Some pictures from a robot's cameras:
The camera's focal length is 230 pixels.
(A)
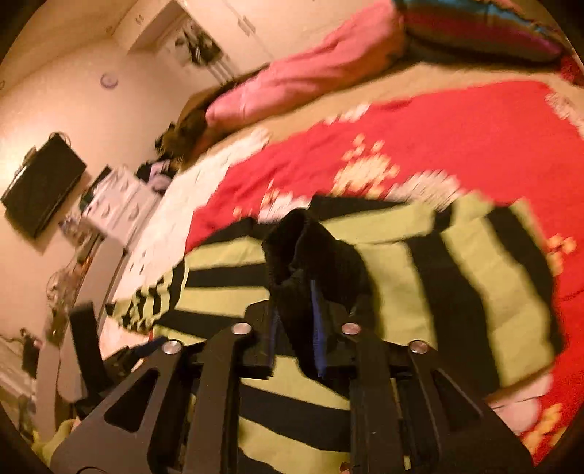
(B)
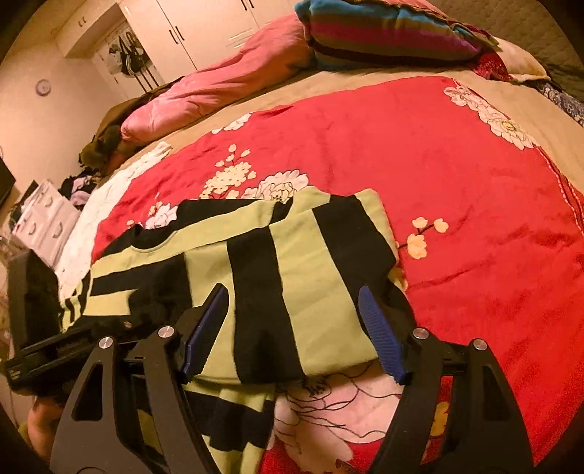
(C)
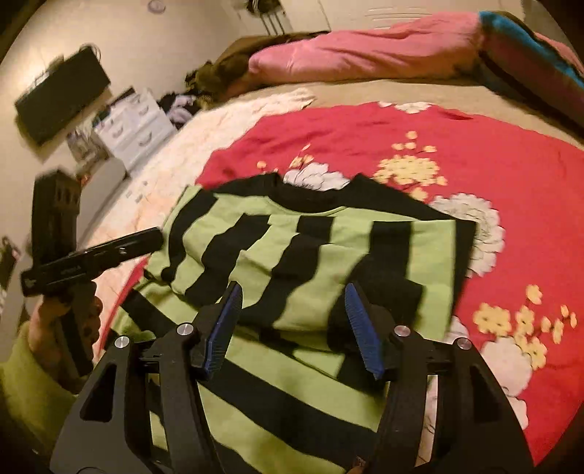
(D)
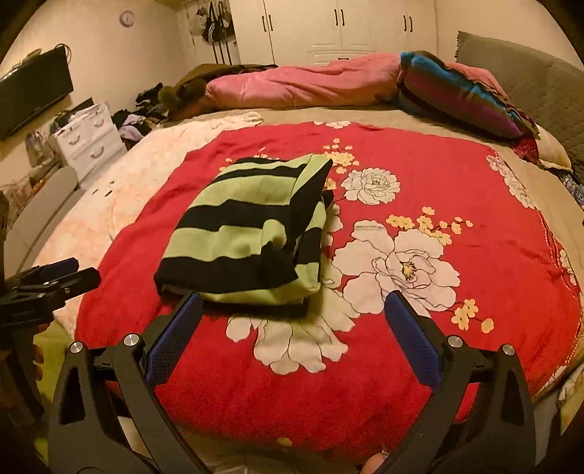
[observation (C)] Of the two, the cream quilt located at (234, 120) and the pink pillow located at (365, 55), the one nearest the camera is the pink pillow.
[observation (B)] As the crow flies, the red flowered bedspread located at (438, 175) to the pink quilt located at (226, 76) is 701 millimeters.
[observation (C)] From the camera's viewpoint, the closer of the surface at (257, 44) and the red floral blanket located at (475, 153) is the red floral blanket located at (475, 153).
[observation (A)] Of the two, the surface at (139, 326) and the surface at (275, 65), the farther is the surface at (275, 65).
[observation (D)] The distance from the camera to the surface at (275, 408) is 161 millimeters.
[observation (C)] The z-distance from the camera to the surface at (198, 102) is 1573 millimeters.
